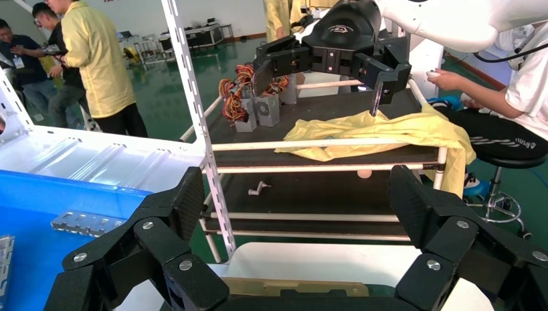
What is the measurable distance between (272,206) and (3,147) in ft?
3.50

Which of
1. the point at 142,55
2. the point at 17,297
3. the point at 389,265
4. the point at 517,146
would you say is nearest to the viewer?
the point at 17,297

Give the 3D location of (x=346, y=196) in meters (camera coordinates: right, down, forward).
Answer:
(0.379, 0.215, 1.506)

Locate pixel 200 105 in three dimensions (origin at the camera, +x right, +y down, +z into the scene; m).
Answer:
(-0.160, -0.108, 0.636)

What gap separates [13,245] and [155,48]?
6.12 metres

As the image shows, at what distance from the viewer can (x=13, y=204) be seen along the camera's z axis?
0.51m

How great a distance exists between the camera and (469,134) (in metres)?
1.41

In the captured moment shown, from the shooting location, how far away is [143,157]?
26.59 inches

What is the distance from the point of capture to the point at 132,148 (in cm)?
70.8

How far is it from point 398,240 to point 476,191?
738mm

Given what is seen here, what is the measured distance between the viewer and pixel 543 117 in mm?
1255

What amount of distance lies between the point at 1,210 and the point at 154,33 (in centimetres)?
598.2

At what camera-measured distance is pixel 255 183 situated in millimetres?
1679

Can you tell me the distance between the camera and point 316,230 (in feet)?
4.44

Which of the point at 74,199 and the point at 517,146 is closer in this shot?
the point at 74,199

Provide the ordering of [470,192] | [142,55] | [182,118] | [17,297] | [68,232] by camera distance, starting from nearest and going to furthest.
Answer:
[17,297]
[68,232]
[470,192]
[182,118]
[142,55]

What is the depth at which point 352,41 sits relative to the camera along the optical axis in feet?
0.99

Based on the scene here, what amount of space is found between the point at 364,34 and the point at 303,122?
1.09 metres

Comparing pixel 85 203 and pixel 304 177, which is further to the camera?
pixel 304 177

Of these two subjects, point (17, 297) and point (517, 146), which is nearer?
point (17, 297)

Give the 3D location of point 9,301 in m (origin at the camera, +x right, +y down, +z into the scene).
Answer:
(-0.338, 0.186, 0.373)

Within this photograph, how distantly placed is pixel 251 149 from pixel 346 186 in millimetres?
611

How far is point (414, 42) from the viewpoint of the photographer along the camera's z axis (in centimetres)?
182.4
